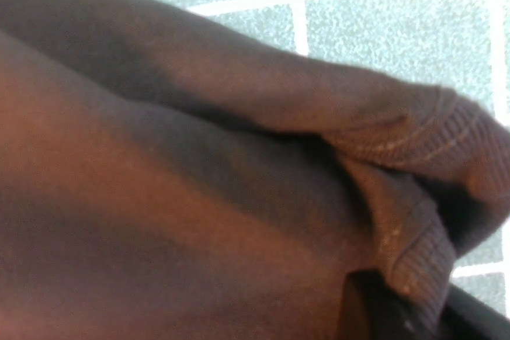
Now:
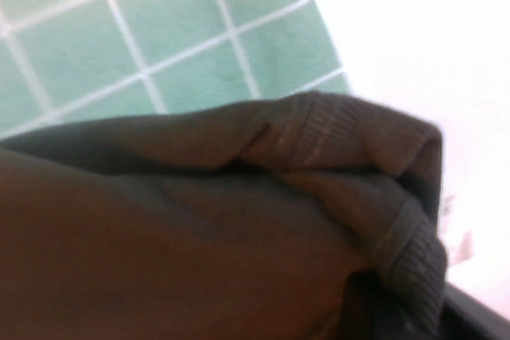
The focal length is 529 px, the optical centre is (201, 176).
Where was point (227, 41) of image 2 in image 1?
out of view
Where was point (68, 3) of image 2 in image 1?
out of view
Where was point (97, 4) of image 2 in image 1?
out of view
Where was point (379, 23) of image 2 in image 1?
out of view
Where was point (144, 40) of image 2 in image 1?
out of view
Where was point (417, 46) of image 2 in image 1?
out of view
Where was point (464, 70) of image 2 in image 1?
out of view
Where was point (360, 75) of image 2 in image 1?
out of view
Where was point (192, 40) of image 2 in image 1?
out of view
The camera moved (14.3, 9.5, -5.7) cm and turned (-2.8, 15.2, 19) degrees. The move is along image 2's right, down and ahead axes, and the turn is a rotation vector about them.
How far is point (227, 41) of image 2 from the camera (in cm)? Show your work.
In image 1: out of view, so can't triangulate
Depth ≈ 24.2 cm
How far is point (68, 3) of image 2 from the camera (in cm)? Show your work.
In image 1: out of view, so can't triangulate
Depth ≈ 22.1 cm
